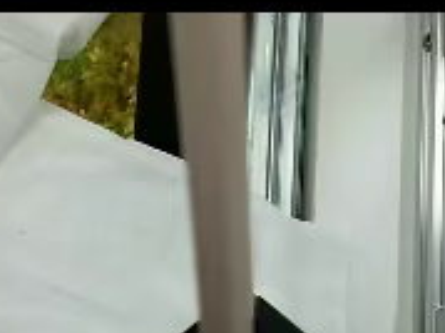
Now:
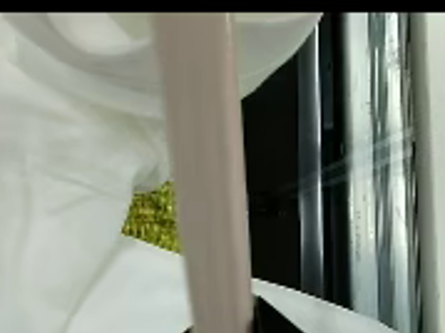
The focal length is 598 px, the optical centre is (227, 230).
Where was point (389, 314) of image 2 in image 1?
[274, 193]
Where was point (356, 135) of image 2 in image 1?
[257, 38]
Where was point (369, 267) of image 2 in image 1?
[260, 151]
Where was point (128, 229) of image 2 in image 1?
[49, 94]
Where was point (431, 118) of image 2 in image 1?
[322, 31]
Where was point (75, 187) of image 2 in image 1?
[4, 45]
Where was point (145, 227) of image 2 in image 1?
[65, 93]
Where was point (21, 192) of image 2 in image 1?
out of view
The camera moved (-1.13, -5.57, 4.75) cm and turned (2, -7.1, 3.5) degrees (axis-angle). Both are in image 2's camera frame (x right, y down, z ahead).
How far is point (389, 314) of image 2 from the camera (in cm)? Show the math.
Same point in image 1: (274, 193)
Lens distortion: small
Without the rotation = (274, 193) rotated by (-2, 7.1, -3.5) degrees = (348, 208)
Parallax in y = 208 − 314 = -106 px
Pixels from centre = 208 − 230 = -22 px
Depth = (focal length × move down − pixels from centre × move ahead) / parallax = (598 × (-5.57) − (-22) × 4.75) / (-106) = (-3330.86 − (-104.5)) / (-106) = -3226.36 / (-106) = 30.4 cm
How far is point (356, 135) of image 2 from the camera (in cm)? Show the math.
Same point in image 1: (257, 38)
Lens distortion: small
Without the rotation = (257, 38) rotated by (-2, 7.1, -3.5) degrees = (320, 55)
Parallax in y = 55 − 135 = -80 px
Pixels from centre = 55 − 230 = -175 px
Depth = (focal length × move down − pixels from centre × move ahead) / parallax = (598 × (-5.57) − (-175) × 4.75) / (-80) = (-3330.86 − (-831.25)) / (-80) = -2499.61 / (-80) = 31.2 cm
